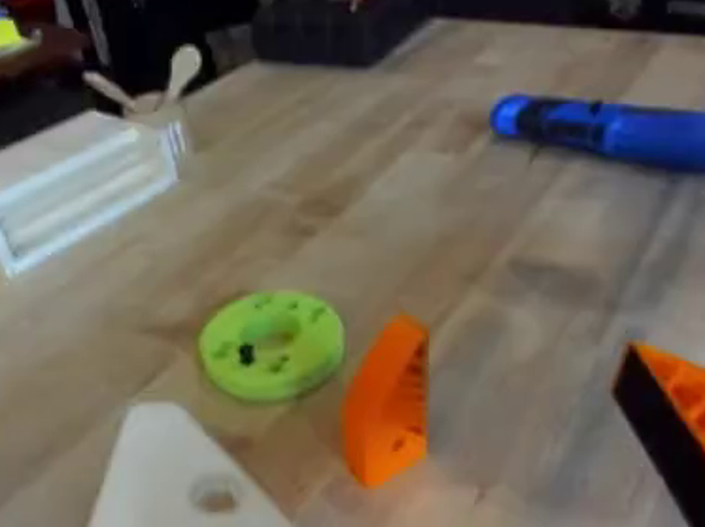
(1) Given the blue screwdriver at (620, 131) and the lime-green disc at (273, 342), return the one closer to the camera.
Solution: Of the two, the blue screwdriver at (620, 131) and the lime-green disc at (273, 342), the one nearest the camera is the lime-green disc.
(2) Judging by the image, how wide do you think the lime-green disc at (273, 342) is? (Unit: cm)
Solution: The lime-green disc at (273, 342) measures 9.1 centimeters across.
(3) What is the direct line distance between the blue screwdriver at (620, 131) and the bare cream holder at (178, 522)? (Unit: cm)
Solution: In the real scene, the blue screwdriver at (620, 131) and the bare cream holder at (178, 522) are separated by 57.8 centimeters, point to point.
